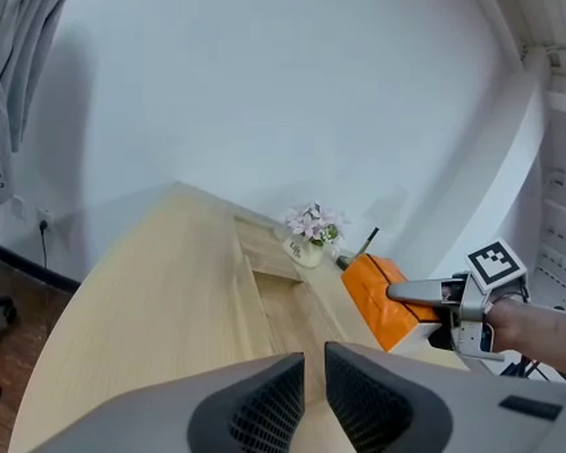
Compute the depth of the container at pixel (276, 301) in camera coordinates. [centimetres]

About 34.9cm from the camera.

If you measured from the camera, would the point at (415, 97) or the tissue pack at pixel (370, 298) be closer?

Pretty sure it's the tissue pack at pixel (370, 298).

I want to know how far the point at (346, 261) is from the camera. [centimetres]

The camera is 75.0cm from the point at (346, 261).

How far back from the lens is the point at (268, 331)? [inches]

Depth: 7.5in.

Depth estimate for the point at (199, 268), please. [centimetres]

It's roughly 36.0cm from the lens.

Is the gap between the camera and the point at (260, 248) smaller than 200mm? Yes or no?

No.

